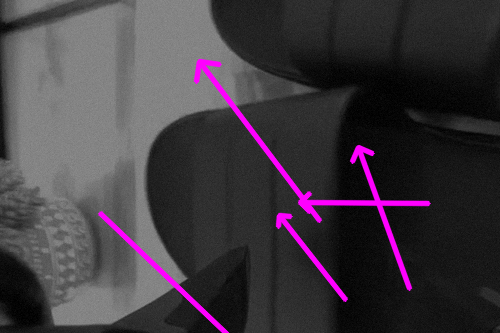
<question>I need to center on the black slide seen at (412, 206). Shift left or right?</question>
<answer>right</answer>
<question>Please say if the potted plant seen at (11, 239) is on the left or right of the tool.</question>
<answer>left</answer>
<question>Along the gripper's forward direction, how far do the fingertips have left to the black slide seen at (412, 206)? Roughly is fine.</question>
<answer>about 23 mm</answer>
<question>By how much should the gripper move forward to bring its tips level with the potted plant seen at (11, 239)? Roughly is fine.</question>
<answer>about 106 mm</answer>
